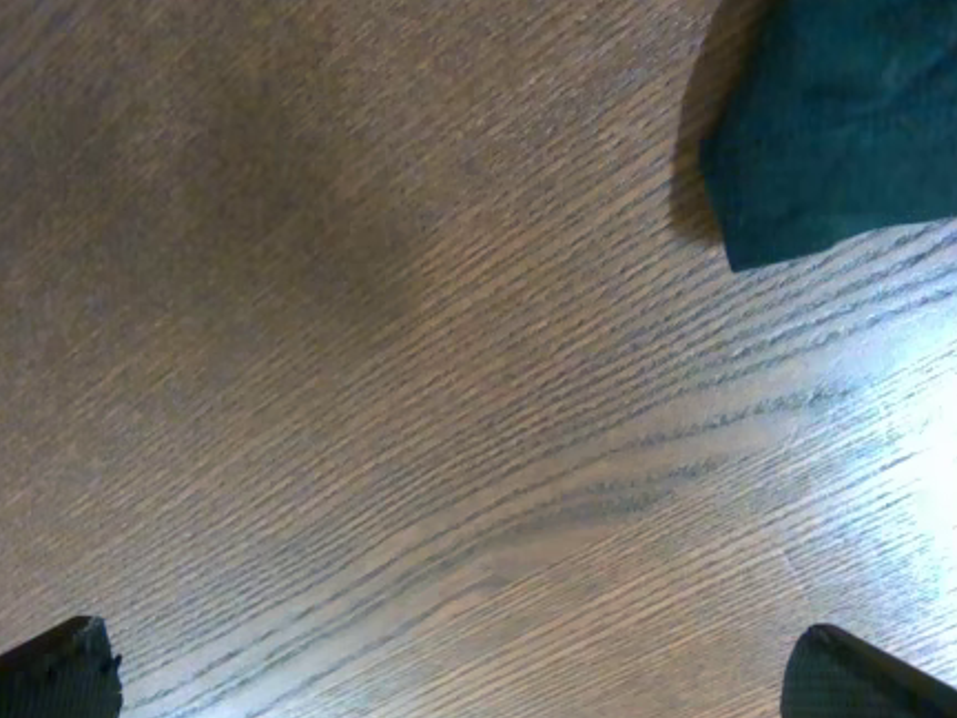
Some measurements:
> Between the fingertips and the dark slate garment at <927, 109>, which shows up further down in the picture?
The fingertips
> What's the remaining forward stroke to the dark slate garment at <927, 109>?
About 3.2 inches
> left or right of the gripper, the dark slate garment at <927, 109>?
Right
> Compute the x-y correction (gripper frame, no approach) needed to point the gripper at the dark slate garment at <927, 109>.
3.7 inches to the right, 2.5 inches up
